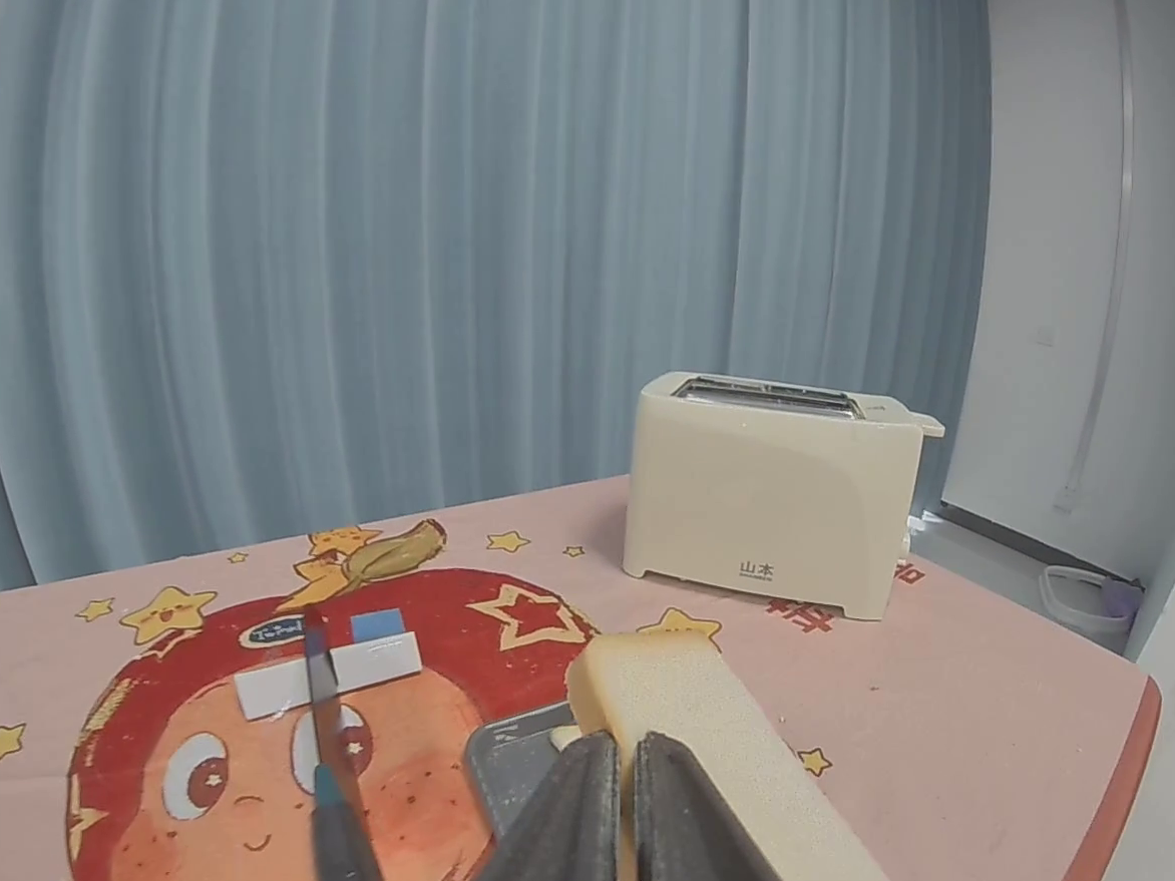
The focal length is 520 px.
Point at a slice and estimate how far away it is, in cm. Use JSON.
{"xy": [634, 685], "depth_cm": 9.0}
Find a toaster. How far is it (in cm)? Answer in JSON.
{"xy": [761, 487], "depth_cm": 38.2}
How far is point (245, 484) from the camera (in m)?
0.859
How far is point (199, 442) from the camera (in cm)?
79.4
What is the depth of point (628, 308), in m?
1.179
